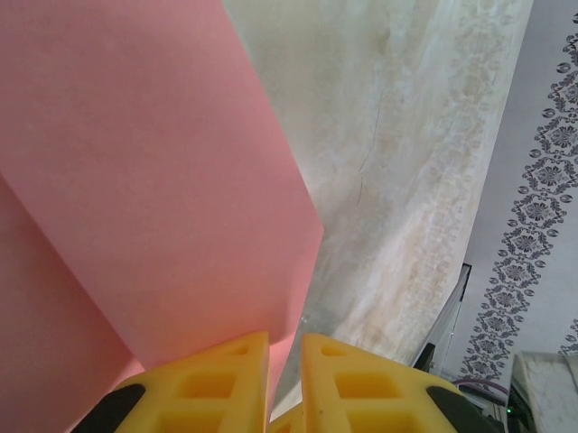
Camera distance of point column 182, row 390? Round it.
0.07 m
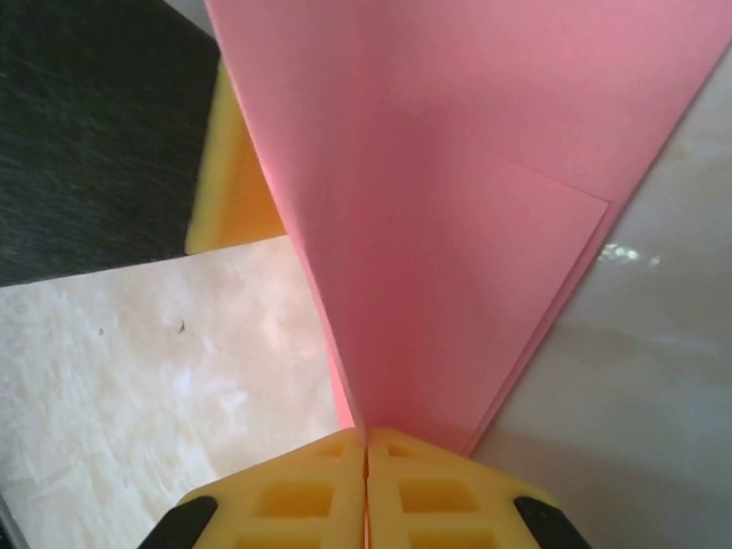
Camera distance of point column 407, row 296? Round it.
0.10 m
